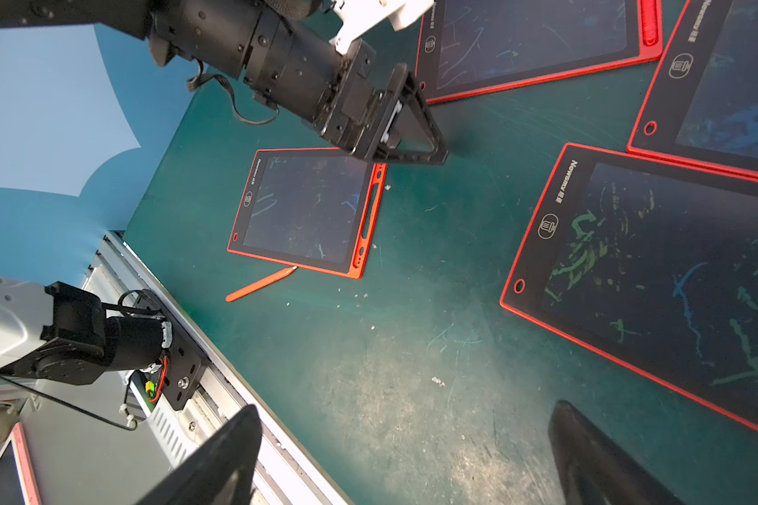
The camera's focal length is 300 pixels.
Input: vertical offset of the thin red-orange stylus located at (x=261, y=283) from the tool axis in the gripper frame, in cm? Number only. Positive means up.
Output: -11.2
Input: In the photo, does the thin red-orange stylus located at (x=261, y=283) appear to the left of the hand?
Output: Yep.
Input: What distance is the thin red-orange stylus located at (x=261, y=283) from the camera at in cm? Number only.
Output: 38.2
